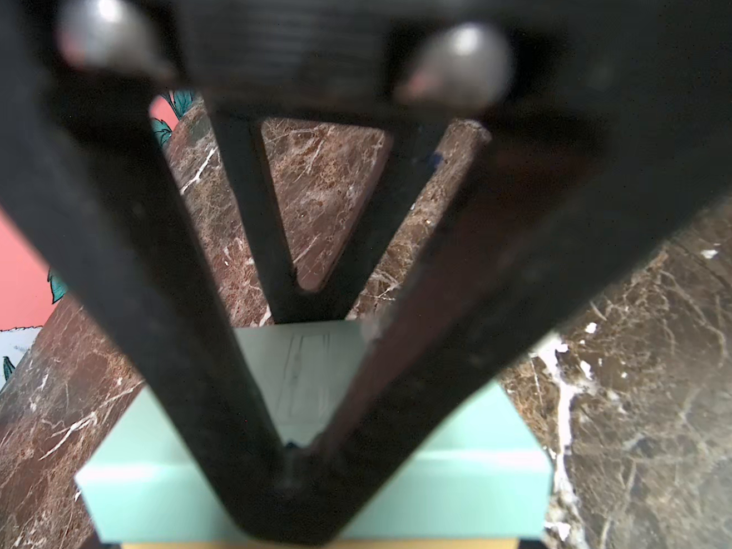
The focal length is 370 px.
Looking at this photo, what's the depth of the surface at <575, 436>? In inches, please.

Roughly 8.6 in

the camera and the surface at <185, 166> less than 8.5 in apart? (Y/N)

N

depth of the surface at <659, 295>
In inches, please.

Roughly 9.5 in

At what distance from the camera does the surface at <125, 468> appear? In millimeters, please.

Roughly 57 mm

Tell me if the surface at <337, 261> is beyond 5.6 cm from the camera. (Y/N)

Y

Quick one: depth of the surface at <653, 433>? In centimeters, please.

Roughly 21.0 cm

